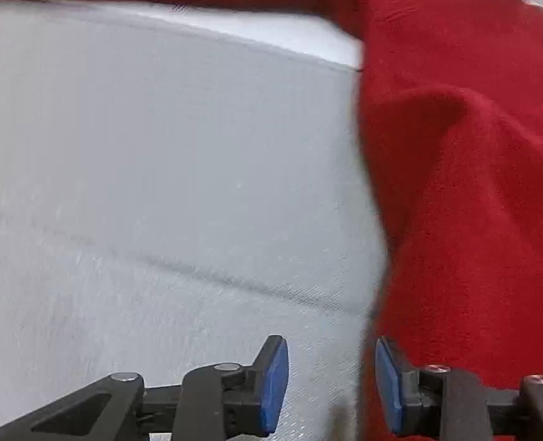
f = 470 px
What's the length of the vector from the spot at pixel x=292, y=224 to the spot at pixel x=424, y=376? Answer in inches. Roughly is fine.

approx. 6 in

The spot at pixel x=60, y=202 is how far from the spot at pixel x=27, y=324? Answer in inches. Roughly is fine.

approx. 3 in

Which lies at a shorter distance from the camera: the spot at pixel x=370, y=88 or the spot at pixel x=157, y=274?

the spot at pixel x=157, y=274

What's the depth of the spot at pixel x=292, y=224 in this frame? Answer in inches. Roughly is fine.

approx. 9 in

